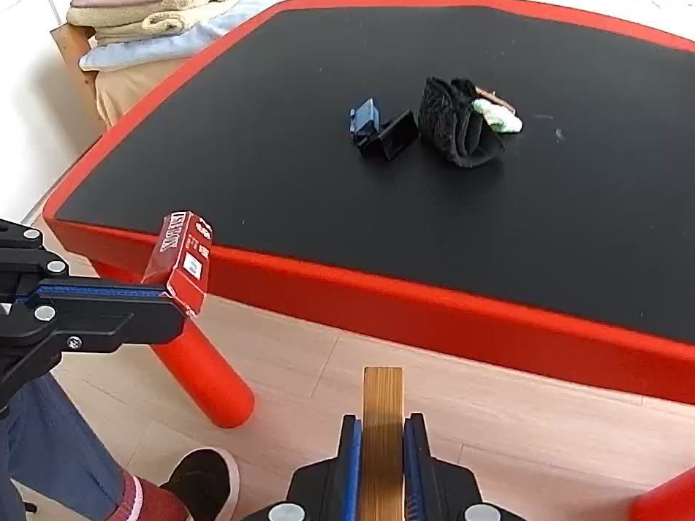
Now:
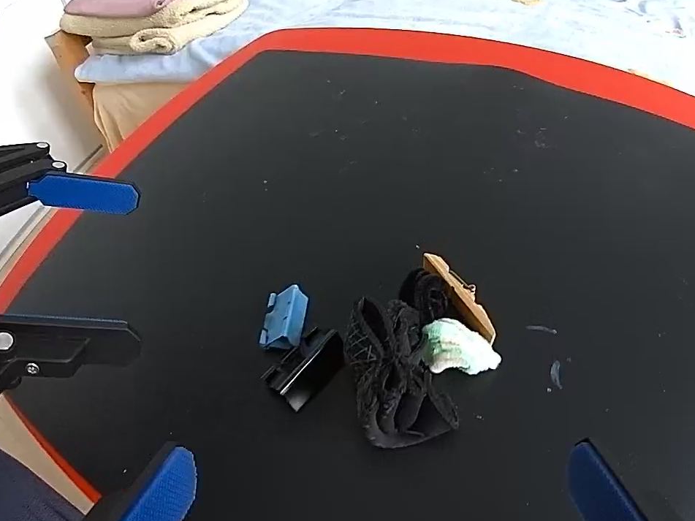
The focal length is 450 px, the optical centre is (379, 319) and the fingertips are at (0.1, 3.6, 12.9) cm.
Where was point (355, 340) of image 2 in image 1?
[431, 96]
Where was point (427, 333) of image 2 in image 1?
[472, 104]
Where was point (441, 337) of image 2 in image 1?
[482, 106]
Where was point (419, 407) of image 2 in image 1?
[480, 134]
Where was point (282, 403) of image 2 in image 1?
[378, 157]
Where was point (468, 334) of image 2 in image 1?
[498, 107]
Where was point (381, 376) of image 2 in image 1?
[451, 117]
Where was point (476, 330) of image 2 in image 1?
[503, 106]
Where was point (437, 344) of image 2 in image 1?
[480, 109]
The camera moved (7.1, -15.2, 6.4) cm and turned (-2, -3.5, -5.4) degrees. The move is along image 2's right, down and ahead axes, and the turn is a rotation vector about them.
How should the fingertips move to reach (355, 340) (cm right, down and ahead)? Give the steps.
Match in image 1: (431, 96)
Lens distortion: too large to triangulate
Depth by eye ≈ 18.6 cm
Right of the camera = (x − centre x) × depth / focal length = (355 − 379) × 18.6 / 450 = -1.0 cm
Down from the camera = (y − centre y) × depth / focal length = (340 − 319) × 18.6 / 450 = 0.9 cm
Offset = (right, down, depth) − fingertips = (-1.0, 0.9, 18.6) − (0.1, 3.6, 12.9) = (-1.1, -2.7, 5.7) cm
Between the fingers? no
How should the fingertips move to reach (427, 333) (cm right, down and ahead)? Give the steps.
Match in image 1: (472, 104)
Lens distortion: too large to triangulate
Depth by eye ≈ 20.0 cm
Right of the camera = (x − centre x) × depth / focal length = (427 − 379) × 20.0 / 450 = 2.1 cm
Down from the camera = (y − centre y) × depth / focal length = (333 − 319) × 20.0 / 450 = 0.6 cm
Offset = (right, down, depth) − fingertips = (2.1, 0.6, 20.0) − (0.1, 3.6, 12.9) = (2.0, -3.0, 7.1) cm
Between the fingers? no
